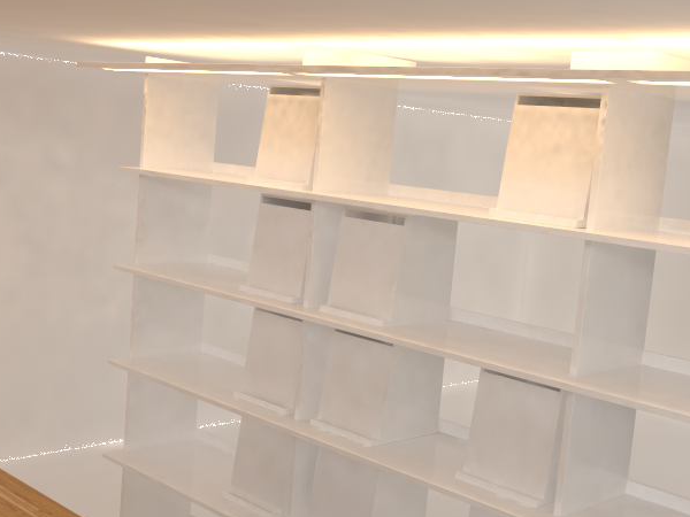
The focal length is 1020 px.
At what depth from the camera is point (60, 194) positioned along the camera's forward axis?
4.73 meters

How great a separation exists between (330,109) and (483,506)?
1168mm

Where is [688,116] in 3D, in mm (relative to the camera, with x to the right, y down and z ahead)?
(1529, -633, 4498)

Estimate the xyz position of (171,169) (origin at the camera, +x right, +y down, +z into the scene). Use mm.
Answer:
(-593, -305, 3536)

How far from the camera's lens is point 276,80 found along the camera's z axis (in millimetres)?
3176

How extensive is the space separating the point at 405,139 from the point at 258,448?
11.4 feet

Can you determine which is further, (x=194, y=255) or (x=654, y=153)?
(x=194, y=255)

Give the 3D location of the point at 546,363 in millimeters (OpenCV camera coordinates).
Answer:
(474, 247, 2374)

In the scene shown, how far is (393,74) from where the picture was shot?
7.93 feet

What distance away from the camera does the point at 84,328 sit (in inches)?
193

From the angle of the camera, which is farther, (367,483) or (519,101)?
(367,483)

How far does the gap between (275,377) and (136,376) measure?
0.73 meters

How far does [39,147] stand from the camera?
4.63 meters

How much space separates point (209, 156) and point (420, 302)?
1.22 metres

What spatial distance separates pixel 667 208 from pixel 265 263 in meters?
4.18

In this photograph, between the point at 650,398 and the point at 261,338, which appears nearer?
the point at 650,398

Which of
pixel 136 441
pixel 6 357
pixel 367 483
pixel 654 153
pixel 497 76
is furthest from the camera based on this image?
pixel 6 357

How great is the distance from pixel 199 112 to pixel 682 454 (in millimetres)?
3577

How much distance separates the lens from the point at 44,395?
481cm

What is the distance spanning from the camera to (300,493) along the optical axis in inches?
117

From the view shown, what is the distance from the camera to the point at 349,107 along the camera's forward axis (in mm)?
2899

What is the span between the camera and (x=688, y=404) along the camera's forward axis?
2065mm

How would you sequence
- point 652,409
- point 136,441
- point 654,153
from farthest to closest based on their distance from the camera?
point 136,441 > point 654,153 > point 652,409
